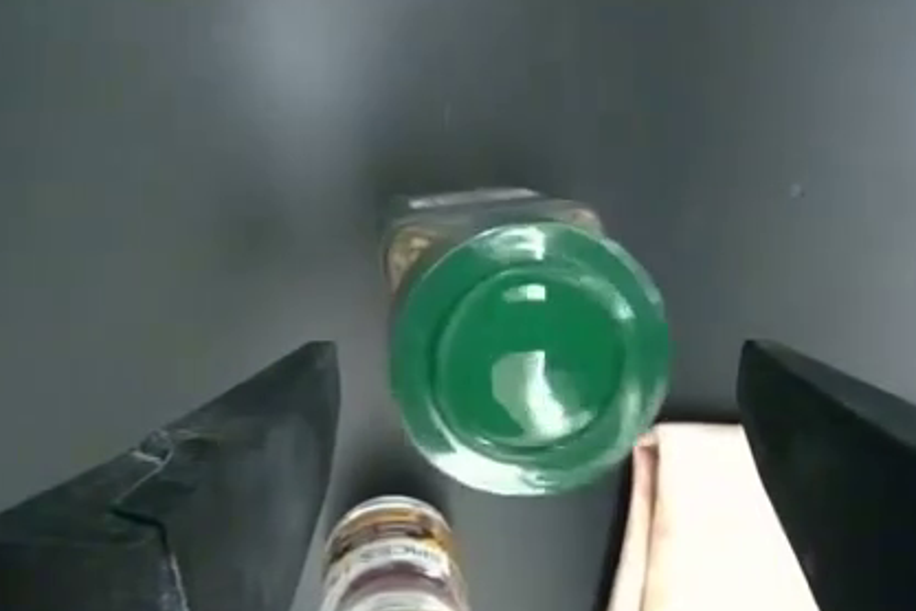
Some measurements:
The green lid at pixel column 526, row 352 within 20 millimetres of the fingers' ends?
Yes.

